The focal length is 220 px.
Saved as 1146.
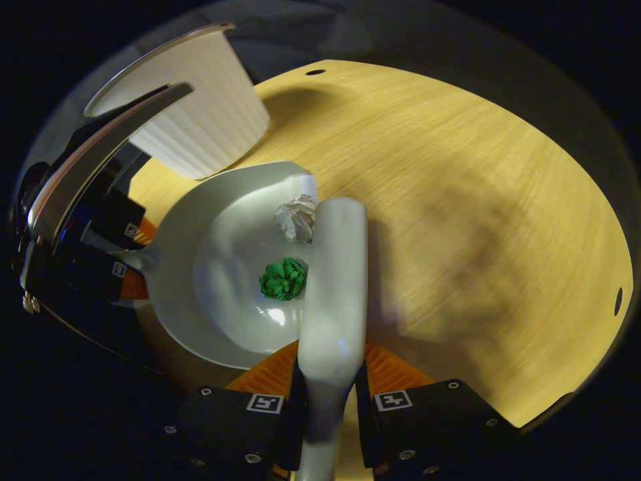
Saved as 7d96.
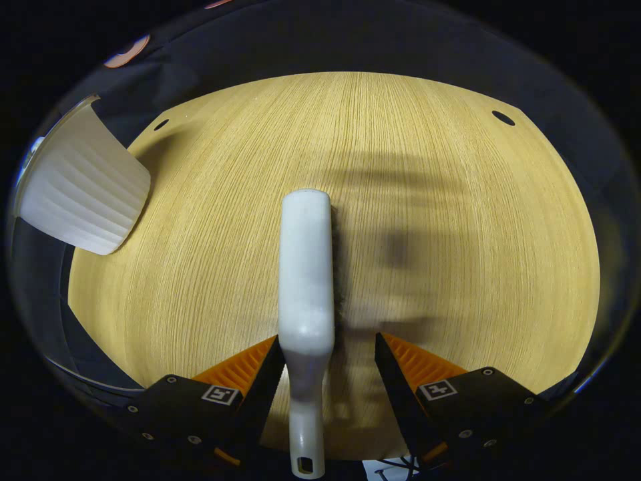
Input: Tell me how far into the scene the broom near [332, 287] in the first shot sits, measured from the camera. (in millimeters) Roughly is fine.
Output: 113 millimeters.
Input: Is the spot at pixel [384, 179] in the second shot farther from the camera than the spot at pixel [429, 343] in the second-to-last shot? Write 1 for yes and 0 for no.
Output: 1
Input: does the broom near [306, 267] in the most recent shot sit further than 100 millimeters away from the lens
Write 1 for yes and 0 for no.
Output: 1
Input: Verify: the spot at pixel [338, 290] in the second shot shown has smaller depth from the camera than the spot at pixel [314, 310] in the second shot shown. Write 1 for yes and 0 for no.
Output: 0
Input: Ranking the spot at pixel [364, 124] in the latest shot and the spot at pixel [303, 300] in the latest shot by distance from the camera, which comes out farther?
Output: The spot at pixel [364, 124] in the latest shot.
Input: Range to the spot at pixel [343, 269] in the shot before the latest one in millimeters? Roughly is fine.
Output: 116 millimeters.
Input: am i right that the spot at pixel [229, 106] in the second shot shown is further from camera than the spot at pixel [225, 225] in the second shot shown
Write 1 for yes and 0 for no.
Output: 1
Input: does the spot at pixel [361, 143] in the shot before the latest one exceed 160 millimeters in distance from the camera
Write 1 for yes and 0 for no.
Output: 1
